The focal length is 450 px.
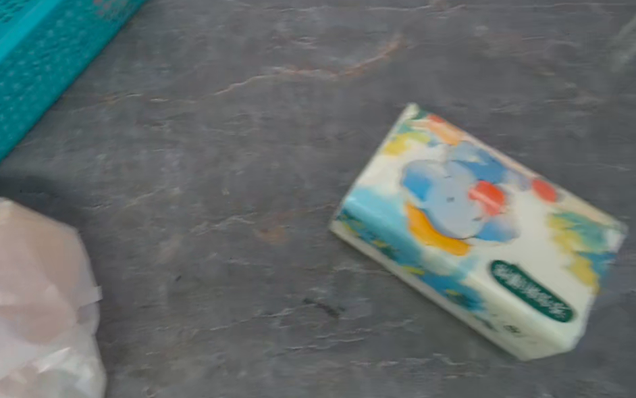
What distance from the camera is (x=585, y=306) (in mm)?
292

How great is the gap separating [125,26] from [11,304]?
291 mm

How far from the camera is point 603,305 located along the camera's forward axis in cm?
36.2

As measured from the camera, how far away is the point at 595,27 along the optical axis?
1.603 ft

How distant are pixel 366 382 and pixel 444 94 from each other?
0.236 metres

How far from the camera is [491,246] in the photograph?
0.967 ft

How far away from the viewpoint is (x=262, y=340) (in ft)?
0.996

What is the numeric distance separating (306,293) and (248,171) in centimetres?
9.9

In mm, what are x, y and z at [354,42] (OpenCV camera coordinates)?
(27, -132, 437)

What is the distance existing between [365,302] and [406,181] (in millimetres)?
82

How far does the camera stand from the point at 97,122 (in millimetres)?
353

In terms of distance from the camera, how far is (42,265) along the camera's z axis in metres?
0.227

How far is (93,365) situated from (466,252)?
0.222 metres

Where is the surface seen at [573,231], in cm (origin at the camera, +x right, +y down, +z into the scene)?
(13.7, 1.8, 30.7)

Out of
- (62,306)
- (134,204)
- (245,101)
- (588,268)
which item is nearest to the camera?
(62,306)

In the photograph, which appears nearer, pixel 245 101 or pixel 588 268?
pixel 588 268

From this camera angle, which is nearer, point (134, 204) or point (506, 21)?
point (134, 204)

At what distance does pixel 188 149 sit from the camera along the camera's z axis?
0.357m

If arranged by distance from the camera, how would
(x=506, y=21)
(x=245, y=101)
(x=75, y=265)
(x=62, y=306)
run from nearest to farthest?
(x=62, y=306) < (x=75, y=265) < (x=245, y=101) < (x=506, y=21)

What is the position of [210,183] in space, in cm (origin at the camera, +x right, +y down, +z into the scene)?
(-8.5, -1.1, 34.8)

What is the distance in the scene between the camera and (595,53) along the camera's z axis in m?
0.472

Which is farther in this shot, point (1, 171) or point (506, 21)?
point (506, 21)

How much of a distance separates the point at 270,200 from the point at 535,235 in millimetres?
164
